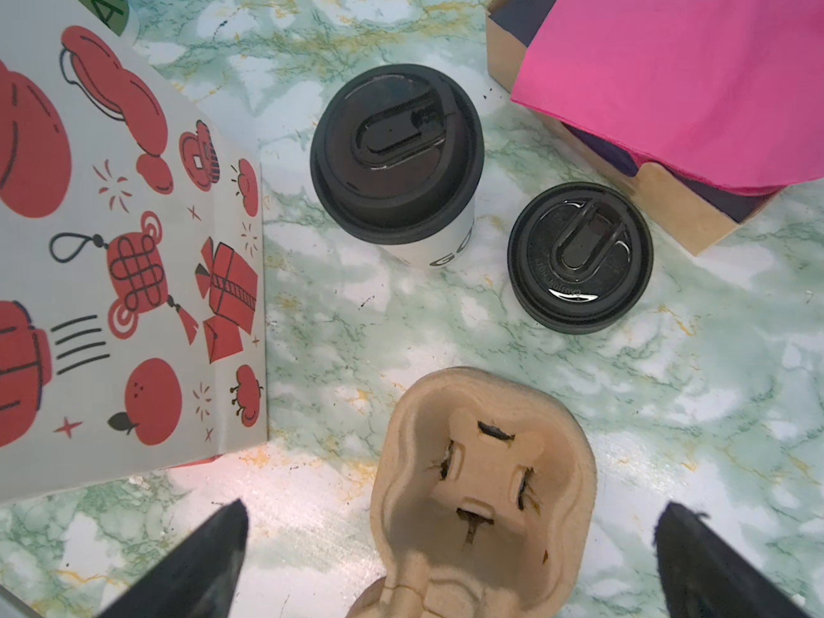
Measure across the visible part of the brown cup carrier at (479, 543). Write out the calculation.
Actual span ~ 10.1 cm
Opposite edges: (370, 514), (578, 571)
Span in pixels = sqrt((578 - 370)**2 + (571 - 514)**2) = 216 px
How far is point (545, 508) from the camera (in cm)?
21.0
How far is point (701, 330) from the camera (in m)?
0.276
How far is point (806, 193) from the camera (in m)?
0.284
